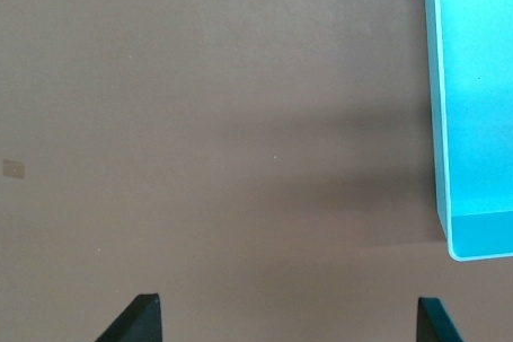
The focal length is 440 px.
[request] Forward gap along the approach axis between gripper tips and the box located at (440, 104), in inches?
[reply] 11.4 in
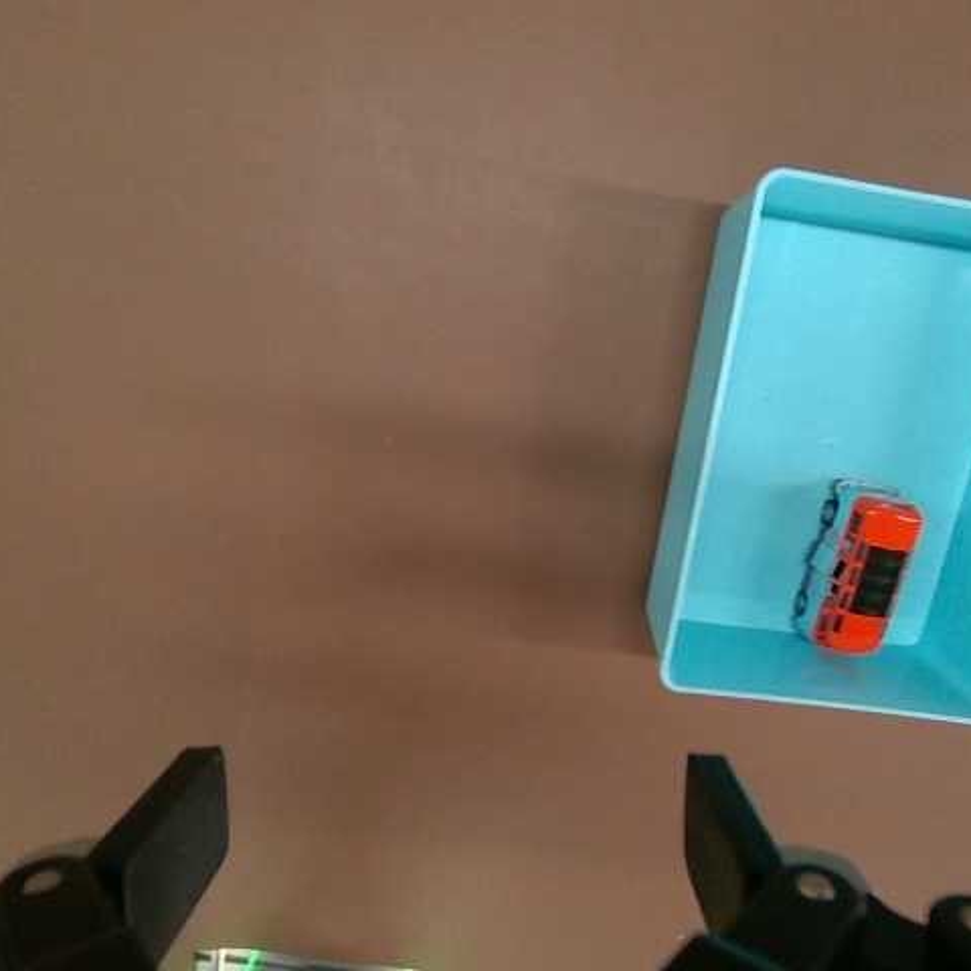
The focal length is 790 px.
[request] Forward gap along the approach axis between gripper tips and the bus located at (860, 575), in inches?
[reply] 14.5 in
